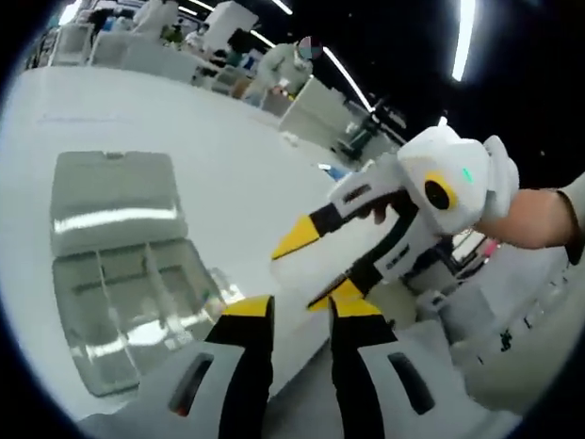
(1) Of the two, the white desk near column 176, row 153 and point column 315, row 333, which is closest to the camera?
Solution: point column 315, row 333
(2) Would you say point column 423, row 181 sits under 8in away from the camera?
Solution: Yes.
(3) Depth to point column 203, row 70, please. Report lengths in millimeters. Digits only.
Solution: 2048
